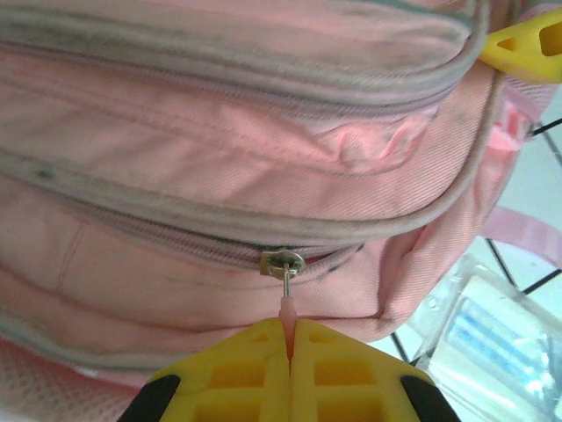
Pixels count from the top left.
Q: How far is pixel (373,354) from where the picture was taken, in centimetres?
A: 7.2 cm
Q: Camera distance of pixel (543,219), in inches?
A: 10.4 in
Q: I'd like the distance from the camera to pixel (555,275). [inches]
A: 10.0 in
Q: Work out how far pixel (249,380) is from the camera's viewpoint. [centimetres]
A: 7.2 cm
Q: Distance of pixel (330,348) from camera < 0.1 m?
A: yes
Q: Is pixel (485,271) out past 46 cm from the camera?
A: no
